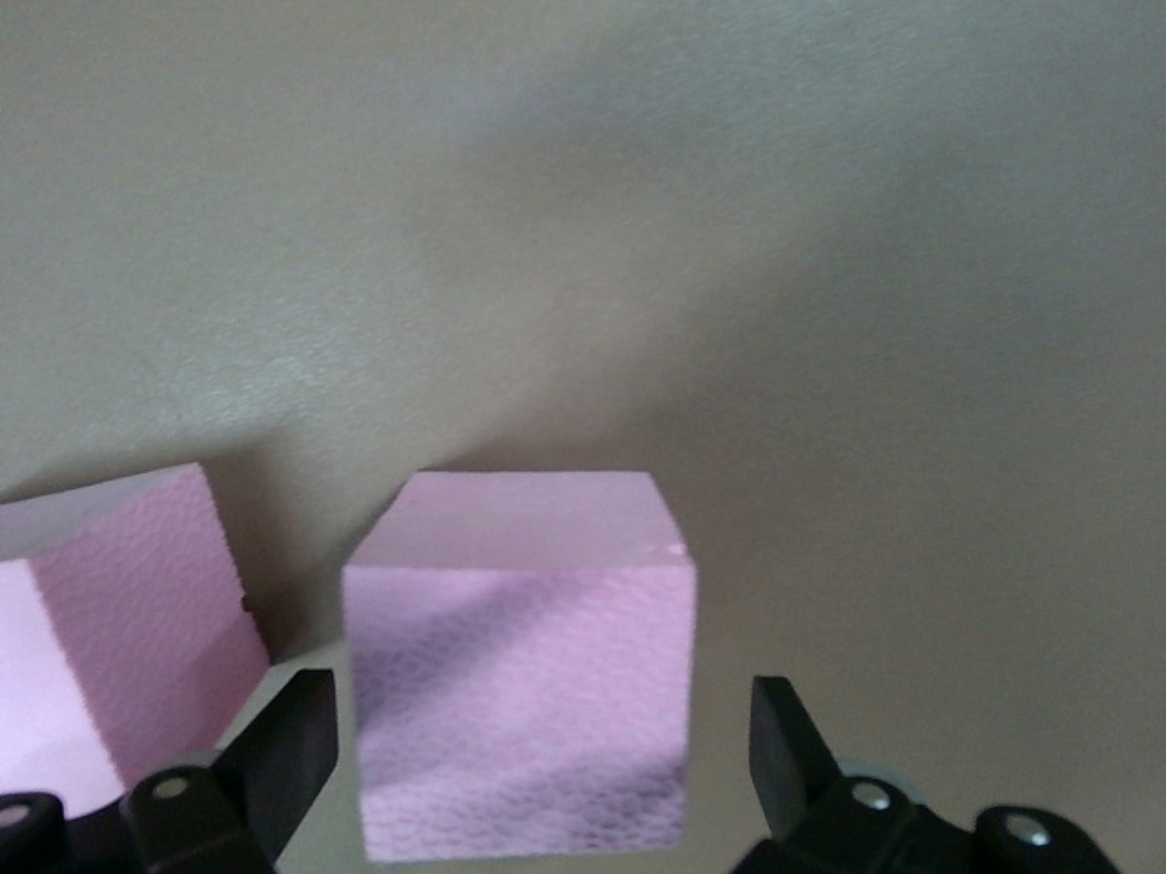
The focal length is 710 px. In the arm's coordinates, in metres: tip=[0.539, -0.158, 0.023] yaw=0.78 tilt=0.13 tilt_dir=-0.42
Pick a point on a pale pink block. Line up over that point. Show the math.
Pale pink block: at (132, 647)
Where the gripper would land: (544, 711)
Offset right in the image ≈ -0.082 m
Offset up in the image ≈ 0.028 m
Image right, in the arm's axes = (cos(yaw), sin(yaw)) = (cos(0.78), sin(0.78)) = (0.711, 0.703)
Image up, in the arm's axes = (-sin(yaw), cos(yaw)) = (-0.703, 0.711)
Move = offset right × image right + offset up × image up = -0.082 × (0.711, 0.703) + 0.028 × (-0.703, 0.711) = (-0.078, -0.038) m
Target = tip + move = (0.539, -0.158) + (-0.078, -0.038) = (0.461, -0.196) m
Length of the move = √((-0.078)² + (-0.038)²) = 0.087 m
Lined up before moving (within 0.02 m)? 0.087 ≥ 0.02, so no
